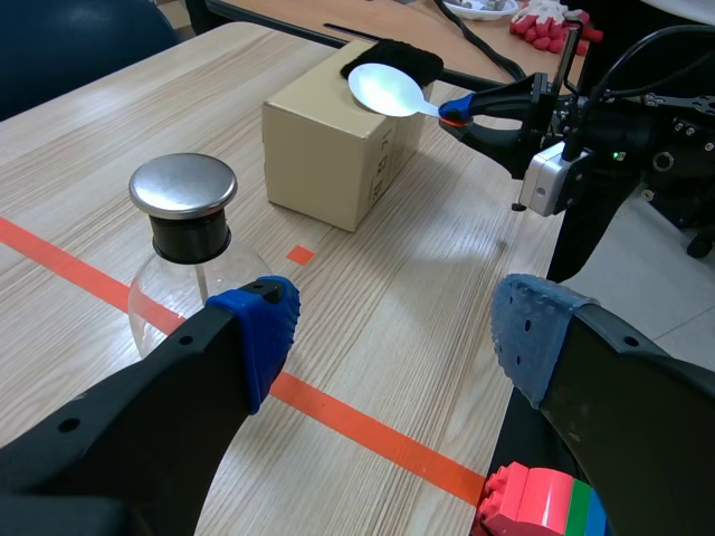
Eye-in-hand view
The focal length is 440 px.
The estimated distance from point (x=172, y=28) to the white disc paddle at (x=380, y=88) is 45.6 cm.
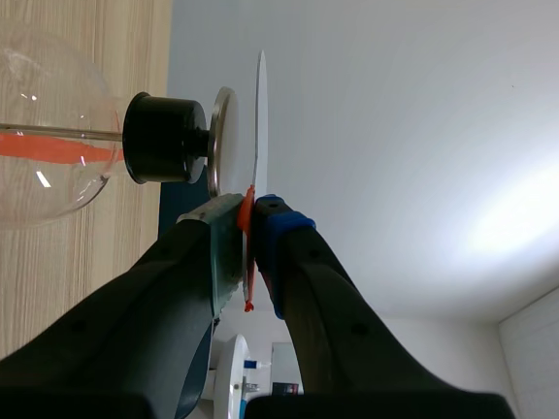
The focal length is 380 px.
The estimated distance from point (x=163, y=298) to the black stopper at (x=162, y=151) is 8.6 cm.
